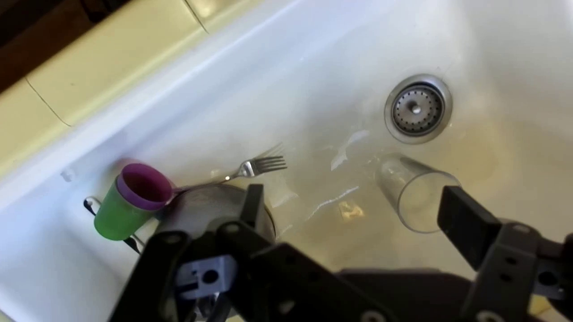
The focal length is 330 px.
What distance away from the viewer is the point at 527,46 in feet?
1.378

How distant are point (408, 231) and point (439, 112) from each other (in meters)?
0.212

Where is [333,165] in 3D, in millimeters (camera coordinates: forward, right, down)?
(536, 73, 5)

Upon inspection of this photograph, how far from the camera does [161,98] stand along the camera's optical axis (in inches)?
13.40

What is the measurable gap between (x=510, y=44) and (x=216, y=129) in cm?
42.1

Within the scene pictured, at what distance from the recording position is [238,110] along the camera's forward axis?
0.490 meters

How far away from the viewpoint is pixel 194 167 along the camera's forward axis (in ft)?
1.682

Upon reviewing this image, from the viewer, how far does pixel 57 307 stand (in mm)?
436

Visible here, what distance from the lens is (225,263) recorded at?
11.2 centimetres

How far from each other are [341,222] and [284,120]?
20.5cm

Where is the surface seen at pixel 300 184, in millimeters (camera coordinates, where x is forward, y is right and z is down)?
(541, 20, 37)

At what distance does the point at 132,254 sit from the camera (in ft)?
1.801

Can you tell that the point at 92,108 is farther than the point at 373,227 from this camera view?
No

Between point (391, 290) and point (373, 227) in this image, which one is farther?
point (373, 227)

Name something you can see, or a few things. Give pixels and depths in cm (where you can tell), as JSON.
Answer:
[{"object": "glass cup", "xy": [409, 192]}, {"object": "fork", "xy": [257, 168], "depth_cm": 51.8}]

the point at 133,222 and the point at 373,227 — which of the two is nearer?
the point at 133,222

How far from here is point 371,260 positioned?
1.933ft

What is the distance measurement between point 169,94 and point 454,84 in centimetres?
42.3
